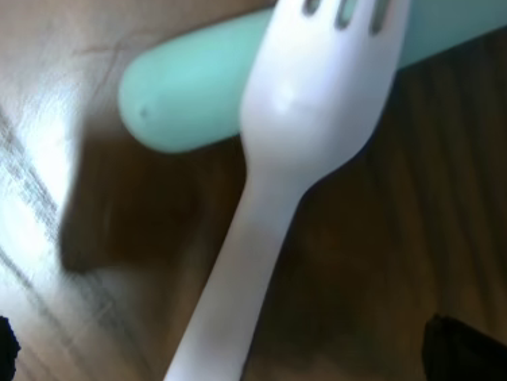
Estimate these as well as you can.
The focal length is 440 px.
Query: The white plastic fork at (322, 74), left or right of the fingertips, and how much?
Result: right by 2.1 cm
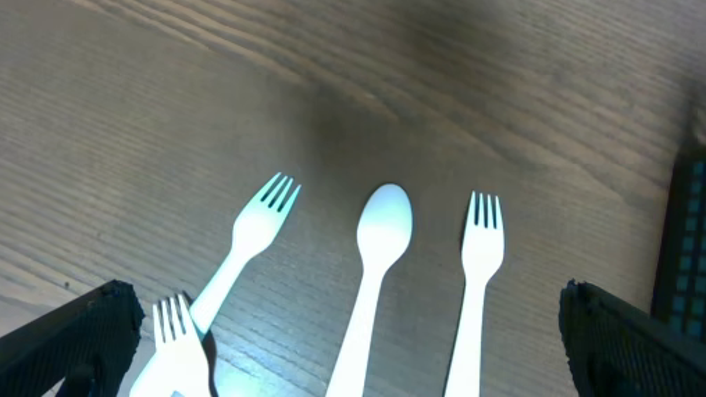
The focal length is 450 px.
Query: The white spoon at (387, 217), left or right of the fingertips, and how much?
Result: right by 2.6 cm
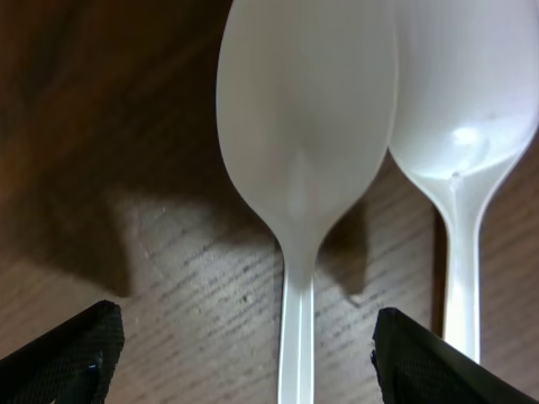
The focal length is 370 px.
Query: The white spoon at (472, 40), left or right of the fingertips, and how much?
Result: right by 5.0 cm
